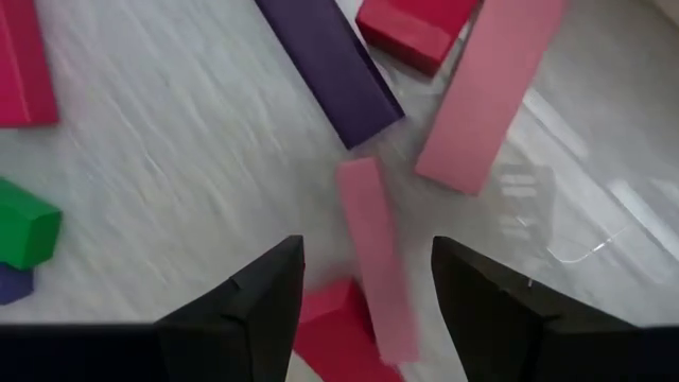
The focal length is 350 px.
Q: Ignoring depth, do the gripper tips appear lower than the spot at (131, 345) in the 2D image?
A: No
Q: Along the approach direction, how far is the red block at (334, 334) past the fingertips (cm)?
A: 1.2 cm
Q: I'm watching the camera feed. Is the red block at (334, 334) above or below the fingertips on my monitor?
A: Below
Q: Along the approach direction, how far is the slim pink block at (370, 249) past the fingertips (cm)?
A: 1.2 cm
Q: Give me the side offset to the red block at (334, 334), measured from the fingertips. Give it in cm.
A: Left by 1.2 cm
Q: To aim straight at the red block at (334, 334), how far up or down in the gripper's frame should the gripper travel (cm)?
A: Down by 4.6 cm
